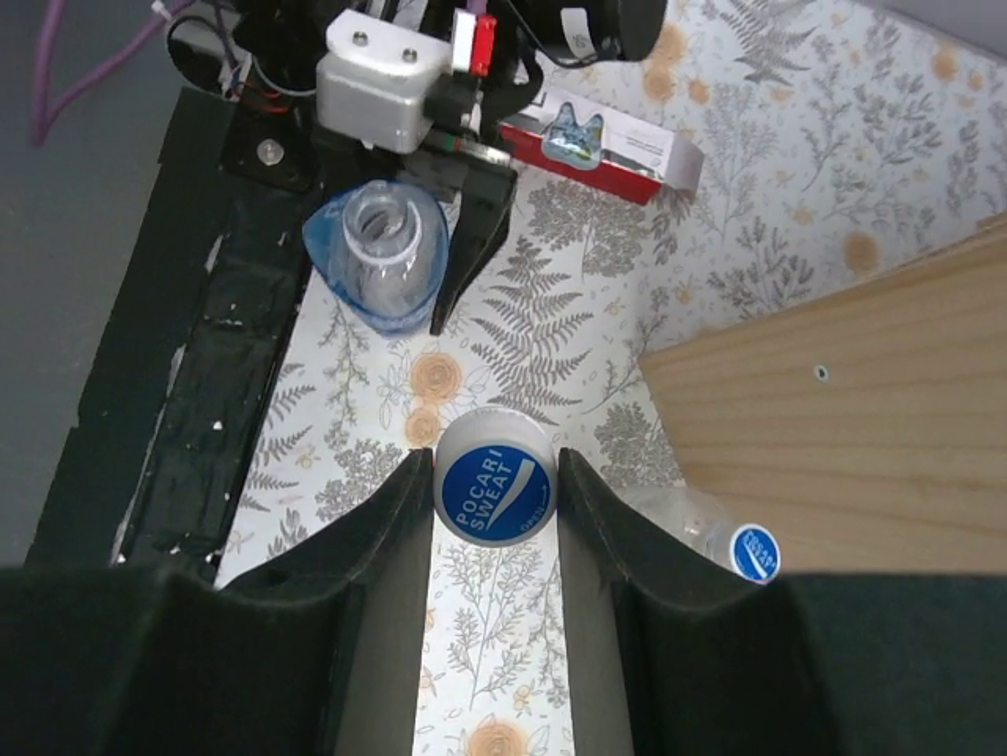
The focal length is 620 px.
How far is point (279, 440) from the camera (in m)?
0.461
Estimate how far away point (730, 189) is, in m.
0.550
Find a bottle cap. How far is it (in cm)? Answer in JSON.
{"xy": [494, 457], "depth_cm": 13.5}
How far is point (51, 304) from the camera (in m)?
0.441
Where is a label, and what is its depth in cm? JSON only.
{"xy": [494, 492], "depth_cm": 13.7}
